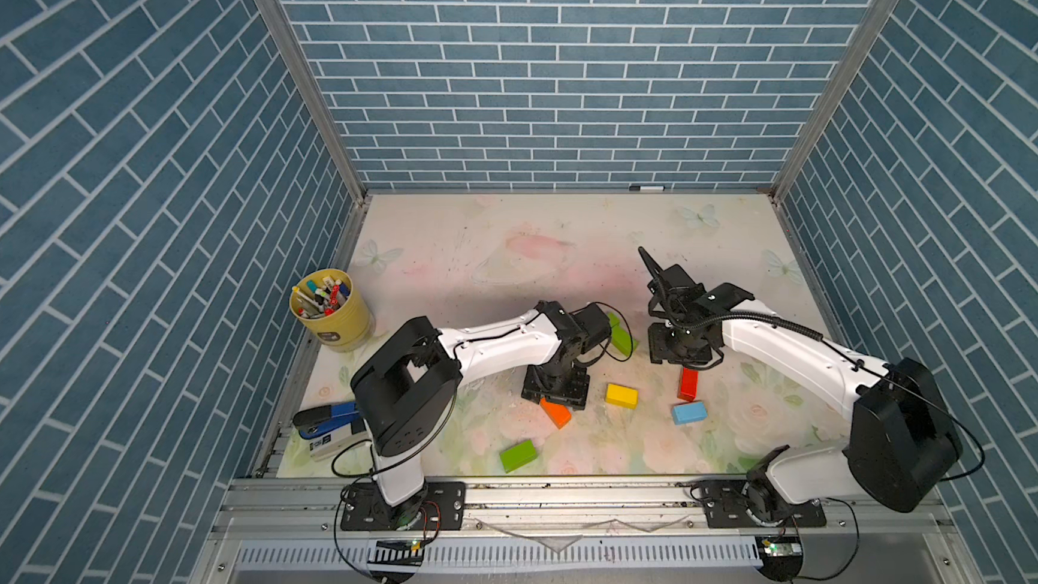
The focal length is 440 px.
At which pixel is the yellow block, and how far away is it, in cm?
(615, 394), 85.9 cm
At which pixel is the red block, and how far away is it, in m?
(687, 386), 0.877 m
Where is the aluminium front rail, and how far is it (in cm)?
(515, 532), 73.4 cm
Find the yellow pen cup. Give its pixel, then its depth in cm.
(326, 302), 89.9 cm
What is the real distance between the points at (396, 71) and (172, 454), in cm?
79.5
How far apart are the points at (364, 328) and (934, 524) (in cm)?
109.2
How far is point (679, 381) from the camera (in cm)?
89.4
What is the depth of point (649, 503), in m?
0.767
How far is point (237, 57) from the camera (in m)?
0.801
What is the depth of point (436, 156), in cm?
118.4
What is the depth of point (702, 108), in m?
1.073
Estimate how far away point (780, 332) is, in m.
0.541
